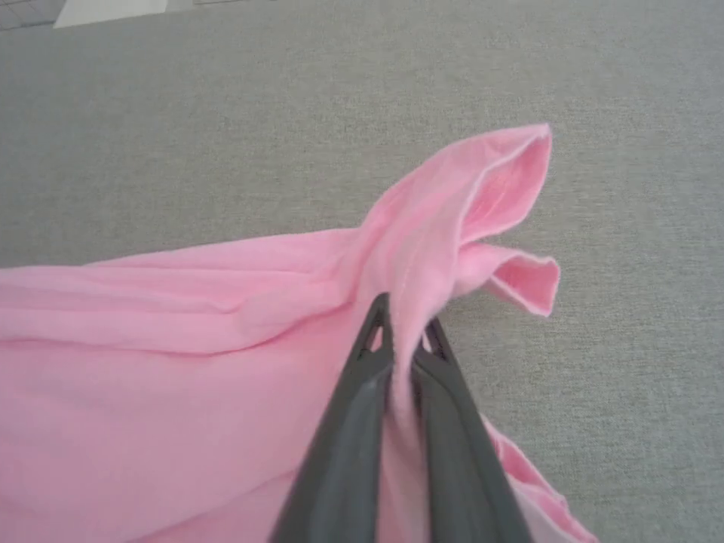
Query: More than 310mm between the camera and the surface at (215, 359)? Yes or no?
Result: No.
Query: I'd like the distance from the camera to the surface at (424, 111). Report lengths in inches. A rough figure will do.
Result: Depth: 9in.
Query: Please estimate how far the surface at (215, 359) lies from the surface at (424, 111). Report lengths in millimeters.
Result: Around 182mm, point to point.
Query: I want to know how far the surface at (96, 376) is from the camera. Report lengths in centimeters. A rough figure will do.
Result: Depth: 17cm.
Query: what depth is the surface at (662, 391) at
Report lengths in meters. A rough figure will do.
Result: Depth: 0.16m.
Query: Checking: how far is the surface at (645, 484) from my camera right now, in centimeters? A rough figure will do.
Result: That's 15cm.
